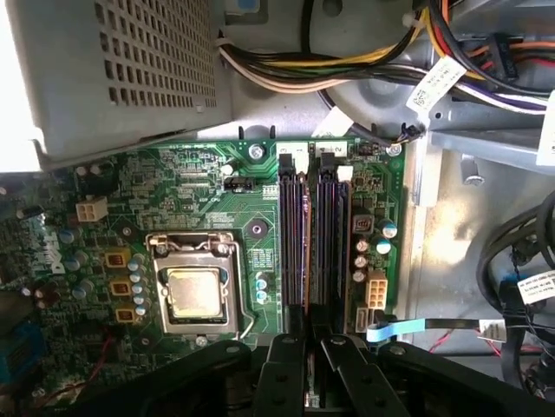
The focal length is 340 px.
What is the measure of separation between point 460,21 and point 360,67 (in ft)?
0.159

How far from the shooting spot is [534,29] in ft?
0.490

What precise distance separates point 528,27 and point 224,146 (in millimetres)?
147

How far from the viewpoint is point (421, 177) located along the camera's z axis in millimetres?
190

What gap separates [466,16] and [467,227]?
0.416 ft

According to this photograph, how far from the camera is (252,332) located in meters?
0.215

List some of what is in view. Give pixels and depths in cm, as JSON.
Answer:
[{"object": "green motherboard", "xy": [157, 186], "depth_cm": 18.9}, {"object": "CPU socket", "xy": [192, 291], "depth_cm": 20.1}]

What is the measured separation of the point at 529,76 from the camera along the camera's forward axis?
17.2 cm

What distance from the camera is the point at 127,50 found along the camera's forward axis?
65mm

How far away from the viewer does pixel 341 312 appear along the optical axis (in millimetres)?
195

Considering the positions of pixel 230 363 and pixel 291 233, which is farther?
pixel 291 233

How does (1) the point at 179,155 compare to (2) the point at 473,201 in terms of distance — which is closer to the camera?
(1) the point at 179,155

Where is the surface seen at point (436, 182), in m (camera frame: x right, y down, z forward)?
(0.089, -0.016, 0.191)

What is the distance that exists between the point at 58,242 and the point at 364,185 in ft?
0.592

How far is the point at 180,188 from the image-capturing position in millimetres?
189

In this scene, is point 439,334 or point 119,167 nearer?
point 119,167

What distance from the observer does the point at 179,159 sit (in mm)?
184

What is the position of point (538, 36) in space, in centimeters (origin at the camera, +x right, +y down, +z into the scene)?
(12.4, -8.4, 16.2)
